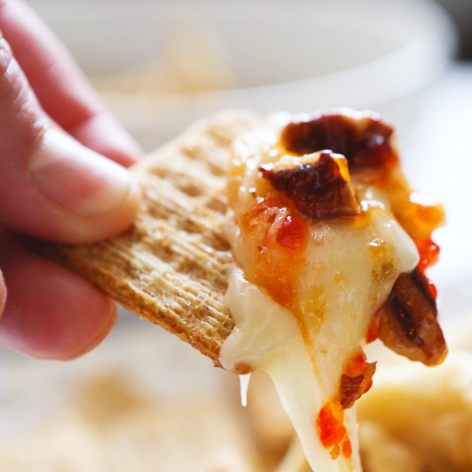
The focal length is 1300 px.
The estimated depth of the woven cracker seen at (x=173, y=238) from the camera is 207 millimetres.
